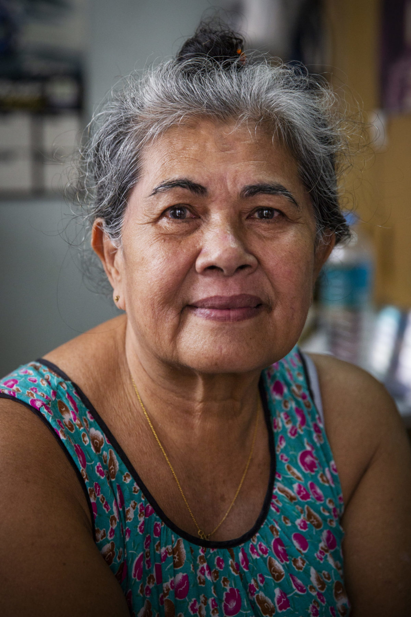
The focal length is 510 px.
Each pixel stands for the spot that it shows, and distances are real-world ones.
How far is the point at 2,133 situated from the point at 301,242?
9.05 feet

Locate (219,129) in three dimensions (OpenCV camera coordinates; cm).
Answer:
(3, -34, 98)

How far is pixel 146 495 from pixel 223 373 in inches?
10.9

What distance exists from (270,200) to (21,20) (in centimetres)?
282

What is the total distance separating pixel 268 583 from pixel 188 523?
0.64 ft

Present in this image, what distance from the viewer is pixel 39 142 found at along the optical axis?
321cm

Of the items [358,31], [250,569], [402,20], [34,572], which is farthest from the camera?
[358,31]

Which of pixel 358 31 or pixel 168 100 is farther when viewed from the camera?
pixel 358 31

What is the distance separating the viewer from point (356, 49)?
10.7ft

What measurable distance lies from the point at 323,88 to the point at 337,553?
1.02 meters

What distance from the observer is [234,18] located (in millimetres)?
2836

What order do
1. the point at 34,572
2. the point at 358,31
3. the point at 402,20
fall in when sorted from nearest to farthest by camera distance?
the point at 34,572 → the point at 402,20 → the point at 358,31

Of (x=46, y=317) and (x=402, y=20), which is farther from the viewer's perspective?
(x=46, y=317)

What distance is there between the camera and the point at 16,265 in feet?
10.6

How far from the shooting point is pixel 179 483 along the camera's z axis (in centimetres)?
106

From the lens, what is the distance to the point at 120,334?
1216 millimetres

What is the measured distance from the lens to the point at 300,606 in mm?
1034

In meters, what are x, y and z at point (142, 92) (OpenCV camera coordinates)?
(-0.13, -0.45, 1.06)

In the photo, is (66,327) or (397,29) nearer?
(397,29)

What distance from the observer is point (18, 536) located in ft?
2.45

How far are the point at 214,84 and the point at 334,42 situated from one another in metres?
2.89

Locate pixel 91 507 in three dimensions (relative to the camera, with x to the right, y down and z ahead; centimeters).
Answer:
(-20, 35, 91)

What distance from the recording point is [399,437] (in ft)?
4.11
